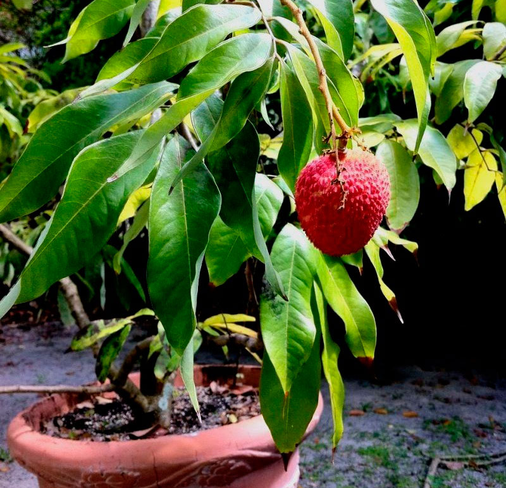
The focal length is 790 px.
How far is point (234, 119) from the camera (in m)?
0.24
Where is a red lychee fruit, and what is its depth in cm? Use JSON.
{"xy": [329, 201], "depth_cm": 26.5}
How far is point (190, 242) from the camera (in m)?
0.24
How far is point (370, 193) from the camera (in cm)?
27.0
